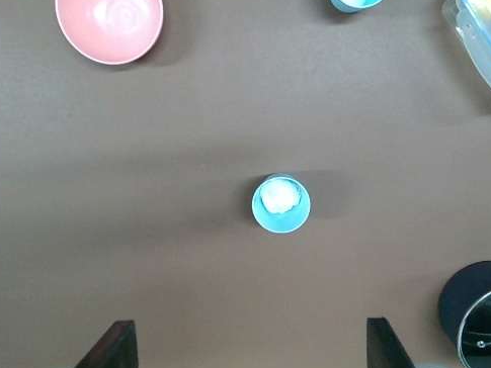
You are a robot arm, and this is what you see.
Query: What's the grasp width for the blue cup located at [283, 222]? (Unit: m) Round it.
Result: 0.08 m
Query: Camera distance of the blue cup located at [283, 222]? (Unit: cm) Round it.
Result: 55 cm
